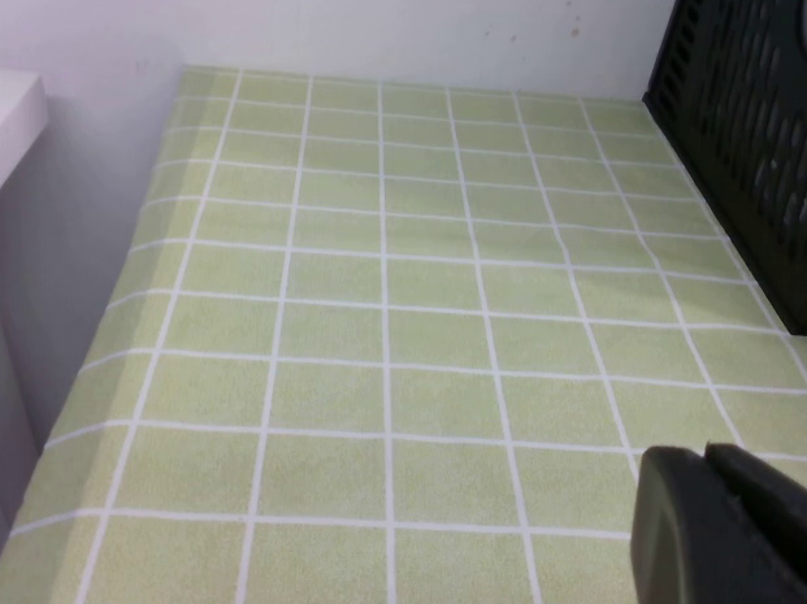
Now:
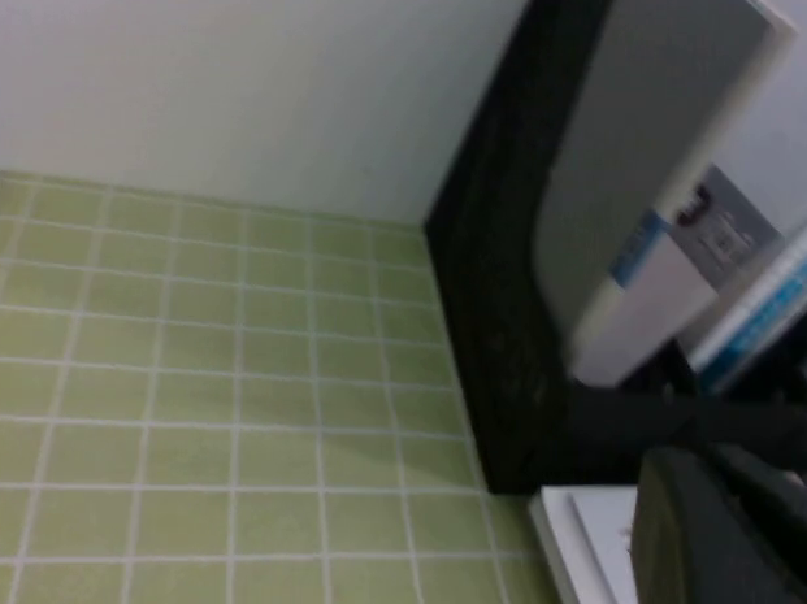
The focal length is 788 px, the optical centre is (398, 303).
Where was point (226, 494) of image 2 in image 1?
[480, 317]
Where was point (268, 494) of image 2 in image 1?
[526, 320]
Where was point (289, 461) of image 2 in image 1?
[543, 293]
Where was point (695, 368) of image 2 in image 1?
out of view
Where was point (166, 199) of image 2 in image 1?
[371, 82]
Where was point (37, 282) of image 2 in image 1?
[255, 143]
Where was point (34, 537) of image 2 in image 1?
[283, 344]
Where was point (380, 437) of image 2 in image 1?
[641, 276]
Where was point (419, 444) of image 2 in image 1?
[689, 284]
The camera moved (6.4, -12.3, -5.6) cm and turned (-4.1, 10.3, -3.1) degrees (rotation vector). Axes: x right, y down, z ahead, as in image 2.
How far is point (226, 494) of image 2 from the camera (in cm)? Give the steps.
Same point in image 1: (480, 317)
Lens distortion: small
Corrected for the turn = (480, 317) rotated by (4.1, -10.3, 3.1) degrees = (339, 261)
Shift in y = 261 − 494 = -233 px
Pixels from centre = 261 − 303 = -42 px
Depth = (focal length × move down − pixels from centre × move ahead) / shift = (788 × (-12.3) − (-42) × (-5.6)) / (-233) = (-9692.4 − 235.2) / (-233) = -9927.6 / (-233) = 42.6 cm
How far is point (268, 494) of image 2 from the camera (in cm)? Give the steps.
Same point in image 1: (526, 320)
Lens distortion: small
Corrected for the turn = (526, 320) rotated by (4.1, -10.3, 3.1) degrees = (384, 267)
Shift in y = 267 − 494 = -227 px
Pixels from centre = 267 − 303 = -36 px
Depth = (focal length × move down − pixels from centre × move ahead) / shift = (788 × (-12.3) − (-36) × (-5.6)) / (-227) = (-9692.4 − 201.6) / (-227) = -9894 / (-227) = 43.6 cm
